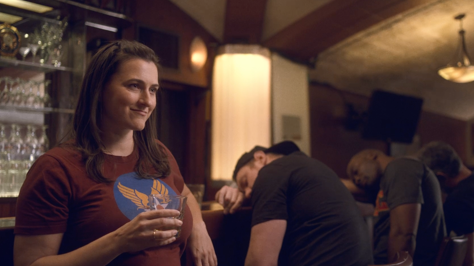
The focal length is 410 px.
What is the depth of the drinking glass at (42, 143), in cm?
302.9
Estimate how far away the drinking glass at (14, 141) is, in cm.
274.2
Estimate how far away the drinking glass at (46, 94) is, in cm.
306.6
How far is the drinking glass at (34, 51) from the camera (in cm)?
297.5
